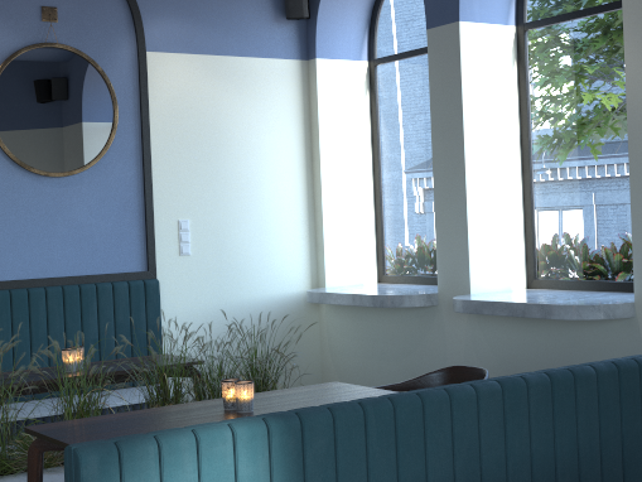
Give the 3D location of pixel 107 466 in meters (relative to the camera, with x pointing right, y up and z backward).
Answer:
(-0.54, -0.57, -2.86)

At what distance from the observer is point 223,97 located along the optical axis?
310 inches

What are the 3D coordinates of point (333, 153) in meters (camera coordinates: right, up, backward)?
(0.09, 0.65, -8.26)

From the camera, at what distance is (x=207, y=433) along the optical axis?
119 inches

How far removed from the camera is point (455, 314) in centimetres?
699

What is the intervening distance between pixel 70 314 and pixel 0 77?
154 centimetres

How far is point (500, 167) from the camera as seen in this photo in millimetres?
7007

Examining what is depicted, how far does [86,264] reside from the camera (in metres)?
7.32

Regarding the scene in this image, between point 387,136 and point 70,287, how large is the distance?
8.55 ft

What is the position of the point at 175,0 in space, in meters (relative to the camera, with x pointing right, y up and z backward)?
(-0.99, 1.65, -7.69)

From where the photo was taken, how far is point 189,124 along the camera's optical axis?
773cm

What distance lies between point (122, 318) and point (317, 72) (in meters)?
2.30

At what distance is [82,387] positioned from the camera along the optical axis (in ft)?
17.0

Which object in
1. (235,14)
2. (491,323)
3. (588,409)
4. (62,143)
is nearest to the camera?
(588,409)

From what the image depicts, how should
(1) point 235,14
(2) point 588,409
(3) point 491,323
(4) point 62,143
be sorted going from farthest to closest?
(1) point 235,14, (4) point 62,143, (3) point 491,323, (2) point 588,409

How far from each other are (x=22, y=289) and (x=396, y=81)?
3058 millimetres

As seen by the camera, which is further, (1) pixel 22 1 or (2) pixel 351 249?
(2) pixel 351 249

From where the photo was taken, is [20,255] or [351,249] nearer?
[20,255]

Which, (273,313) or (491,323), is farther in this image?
(273,313)

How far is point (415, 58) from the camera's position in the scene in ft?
26.2

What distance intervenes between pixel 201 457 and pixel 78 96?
4.71 meters

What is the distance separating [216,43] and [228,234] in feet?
4.39

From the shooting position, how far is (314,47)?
8.18m
